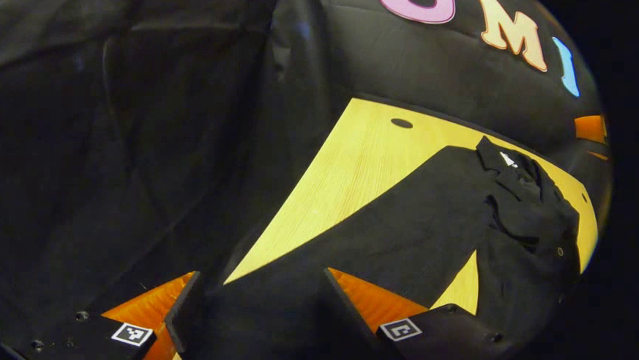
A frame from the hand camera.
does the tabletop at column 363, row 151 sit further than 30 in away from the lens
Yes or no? no
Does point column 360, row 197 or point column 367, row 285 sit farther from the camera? Of point column 360, row 197 and point column 367, row 285, the one sitting further away is point column 360, row 197.
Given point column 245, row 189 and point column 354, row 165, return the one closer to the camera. Comparing point column 245, row 189 with point column 354, row 165, the nearer to the camera is point column 354, row 165.
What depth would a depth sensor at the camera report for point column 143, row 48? The distance from the camera to point column 143, row 48 comes out to 7.7 in.
